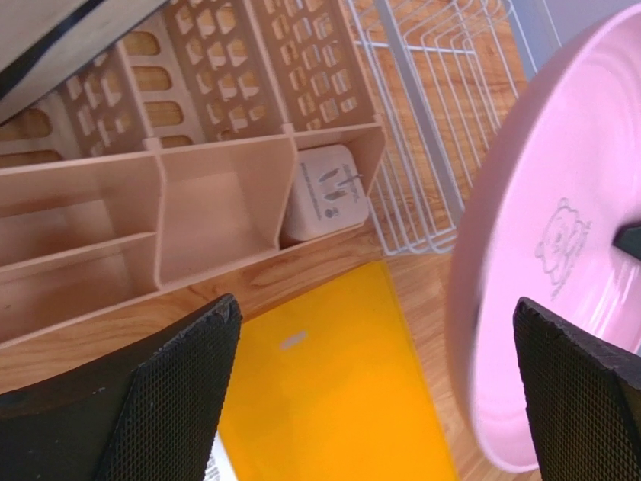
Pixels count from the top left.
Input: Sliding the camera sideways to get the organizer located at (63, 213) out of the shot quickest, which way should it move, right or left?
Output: right
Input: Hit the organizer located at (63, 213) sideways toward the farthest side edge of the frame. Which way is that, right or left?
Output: right
